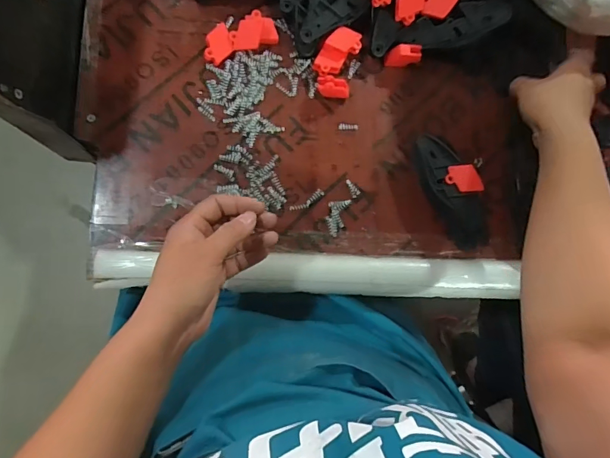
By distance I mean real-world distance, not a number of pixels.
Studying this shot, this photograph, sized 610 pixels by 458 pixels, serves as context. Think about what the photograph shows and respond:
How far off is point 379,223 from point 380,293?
0.081m

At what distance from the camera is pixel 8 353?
43.42 inches

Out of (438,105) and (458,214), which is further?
(438,105)

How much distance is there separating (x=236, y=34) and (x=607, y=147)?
48.1cm

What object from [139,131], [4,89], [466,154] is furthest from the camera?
[466,154]

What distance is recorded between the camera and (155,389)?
0.309 m

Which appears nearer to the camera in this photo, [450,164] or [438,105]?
[450,164]

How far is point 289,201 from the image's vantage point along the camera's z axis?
1.513ft

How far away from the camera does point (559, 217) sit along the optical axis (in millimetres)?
363

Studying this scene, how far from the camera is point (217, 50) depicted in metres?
0.458

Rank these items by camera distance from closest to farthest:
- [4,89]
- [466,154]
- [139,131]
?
[4,89] → [139,131] → [466,154]

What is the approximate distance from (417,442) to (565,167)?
31.1 cm

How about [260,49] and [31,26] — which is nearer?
[31,26]

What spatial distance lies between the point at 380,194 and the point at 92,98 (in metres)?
0.340

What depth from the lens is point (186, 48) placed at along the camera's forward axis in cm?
46.9

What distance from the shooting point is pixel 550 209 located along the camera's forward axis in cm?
37.4

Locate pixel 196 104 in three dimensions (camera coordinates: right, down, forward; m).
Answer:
(-0.123, -0.141, 0.461)

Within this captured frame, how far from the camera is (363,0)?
0.470 meters

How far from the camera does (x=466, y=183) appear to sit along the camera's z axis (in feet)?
1.465

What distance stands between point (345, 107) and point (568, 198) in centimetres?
25.1

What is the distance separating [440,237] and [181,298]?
310 mm

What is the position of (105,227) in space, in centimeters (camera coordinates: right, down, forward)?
(-21.3, -0.2, 43.5)

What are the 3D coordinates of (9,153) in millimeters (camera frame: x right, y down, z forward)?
(-773, -197, 1067)
